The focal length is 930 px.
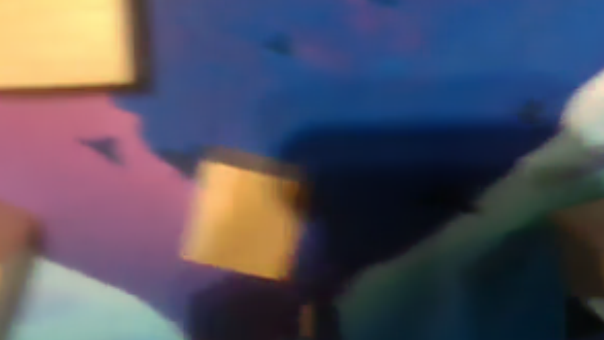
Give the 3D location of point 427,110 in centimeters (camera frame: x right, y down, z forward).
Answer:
(4.0, -1.9, 29.6)

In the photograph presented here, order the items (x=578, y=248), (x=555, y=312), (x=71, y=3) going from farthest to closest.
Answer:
1. (x=555, y=312)
2. (x=578, y=248)
3. (x=71, y=3)

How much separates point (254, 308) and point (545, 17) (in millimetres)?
131

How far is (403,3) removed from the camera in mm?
289

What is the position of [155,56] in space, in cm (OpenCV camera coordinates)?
(-4.5, -3.5, 28.6)

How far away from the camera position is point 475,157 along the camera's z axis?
0.986 ft

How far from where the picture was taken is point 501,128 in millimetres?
299

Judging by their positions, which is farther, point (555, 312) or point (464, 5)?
point (555, 312)

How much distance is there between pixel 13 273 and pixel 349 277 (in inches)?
4.11

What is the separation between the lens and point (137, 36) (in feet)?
0.85

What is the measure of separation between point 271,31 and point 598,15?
4.11 inches

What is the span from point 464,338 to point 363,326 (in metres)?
0.03

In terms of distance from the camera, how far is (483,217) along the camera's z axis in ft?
1.00

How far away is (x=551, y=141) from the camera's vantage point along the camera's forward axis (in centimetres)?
30.2

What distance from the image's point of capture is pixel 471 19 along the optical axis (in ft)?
0.96

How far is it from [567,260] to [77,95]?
0.533 ft

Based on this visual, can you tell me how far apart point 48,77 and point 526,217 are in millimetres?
159

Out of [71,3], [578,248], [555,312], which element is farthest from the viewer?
[555,312]

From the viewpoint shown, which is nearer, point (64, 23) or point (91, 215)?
point (64, 23)

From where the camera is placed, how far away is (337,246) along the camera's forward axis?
30.3 centimetres

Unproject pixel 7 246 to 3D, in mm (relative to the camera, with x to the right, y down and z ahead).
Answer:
(-82, 21, 260)

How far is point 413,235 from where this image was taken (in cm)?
30.5

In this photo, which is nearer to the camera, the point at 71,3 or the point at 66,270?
the point at 71,3
